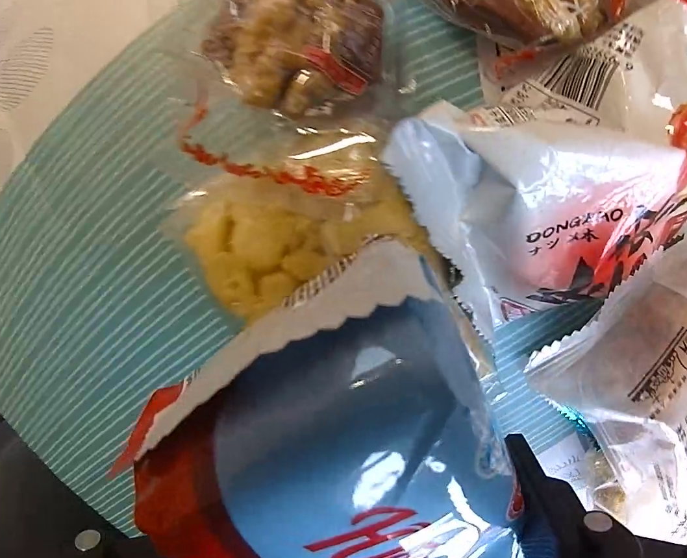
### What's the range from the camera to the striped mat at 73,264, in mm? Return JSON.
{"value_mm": 117}

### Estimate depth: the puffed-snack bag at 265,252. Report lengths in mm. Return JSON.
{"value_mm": 113}

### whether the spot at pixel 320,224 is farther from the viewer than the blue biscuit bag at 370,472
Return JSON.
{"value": true}

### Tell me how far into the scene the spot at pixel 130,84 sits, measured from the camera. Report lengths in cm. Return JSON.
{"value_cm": 10.3}

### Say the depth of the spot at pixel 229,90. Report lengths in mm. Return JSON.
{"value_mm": 107}

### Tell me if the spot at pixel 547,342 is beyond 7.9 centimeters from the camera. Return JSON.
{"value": true}

